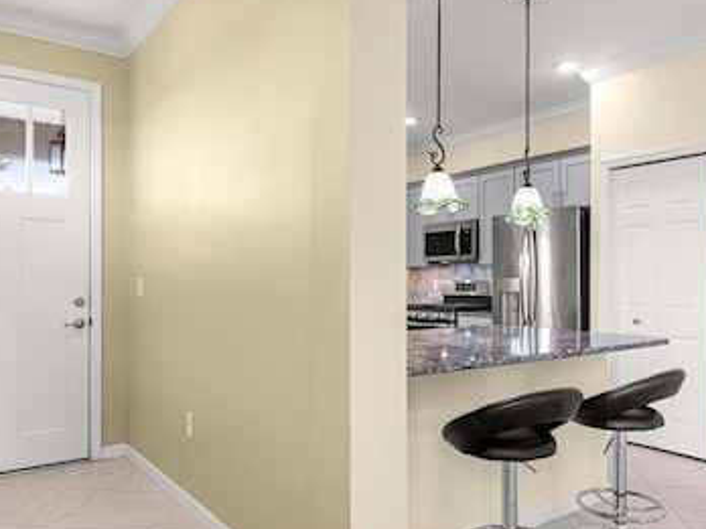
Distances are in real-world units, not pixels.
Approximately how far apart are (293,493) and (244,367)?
0.58 m

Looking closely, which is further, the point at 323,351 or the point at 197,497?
the point at 197,497

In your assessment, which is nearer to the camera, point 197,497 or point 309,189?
point 309,189

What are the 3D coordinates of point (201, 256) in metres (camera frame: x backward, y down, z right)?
(-2.88, -0.04, -0.72)

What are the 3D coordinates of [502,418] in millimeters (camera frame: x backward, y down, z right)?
(-1915, 502, 488)

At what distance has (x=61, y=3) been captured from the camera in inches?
136

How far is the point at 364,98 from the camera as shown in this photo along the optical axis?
1.71 m

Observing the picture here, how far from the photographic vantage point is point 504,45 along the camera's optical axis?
159 inches

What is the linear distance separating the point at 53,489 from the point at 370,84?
2949 millimetres

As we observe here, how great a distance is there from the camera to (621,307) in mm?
4253

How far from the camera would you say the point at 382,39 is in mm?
1747

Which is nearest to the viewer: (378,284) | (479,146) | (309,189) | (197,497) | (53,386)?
(378,284)

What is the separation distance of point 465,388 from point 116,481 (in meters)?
2.18

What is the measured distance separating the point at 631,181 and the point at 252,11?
9.92 ft

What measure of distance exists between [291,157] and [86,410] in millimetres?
2589

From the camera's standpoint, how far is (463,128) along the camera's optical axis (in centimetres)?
622

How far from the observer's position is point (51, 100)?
3774 mm

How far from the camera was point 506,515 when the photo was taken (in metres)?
2.13

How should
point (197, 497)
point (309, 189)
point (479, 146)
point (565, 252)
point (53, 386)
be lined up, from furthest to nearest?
1. point (479, 146)
2. point (565, 252)
3. point (53, 386)
4. point (197, 497)
5. point (309, 189)

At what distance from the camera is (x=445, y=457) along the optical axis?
2543 mm

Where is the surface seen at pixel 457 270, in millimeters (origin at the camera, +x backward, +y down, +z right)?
(-6370, 67, 1133)

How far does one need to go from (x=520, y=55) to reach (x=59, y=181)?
10.5 ft
